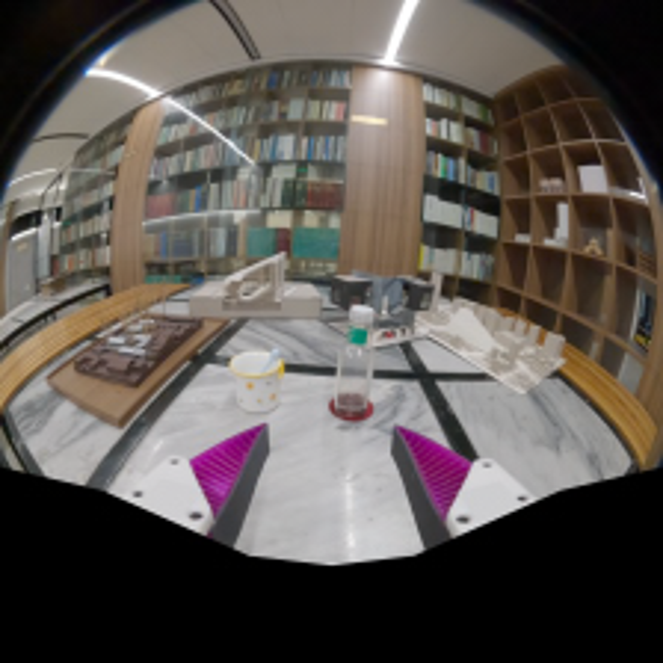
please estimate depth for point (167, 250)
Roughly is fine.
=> 2.35 metres
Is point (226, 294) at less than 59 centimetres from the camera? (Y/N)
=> N
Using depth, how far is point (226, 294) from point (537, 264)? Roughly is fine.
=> 2.53 metres
